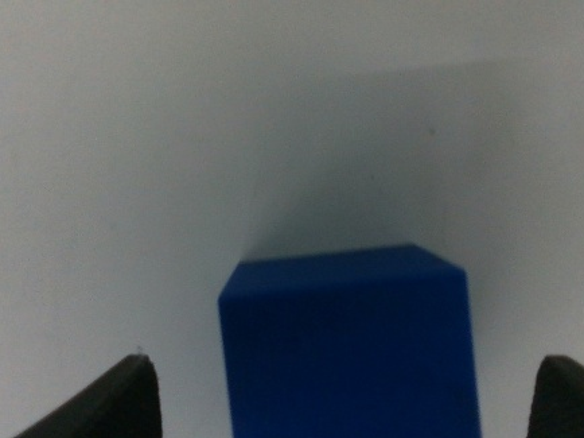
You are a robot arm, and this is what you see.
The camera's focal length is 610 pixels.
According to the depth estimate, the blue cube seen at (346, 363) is 0.11m from the camera.
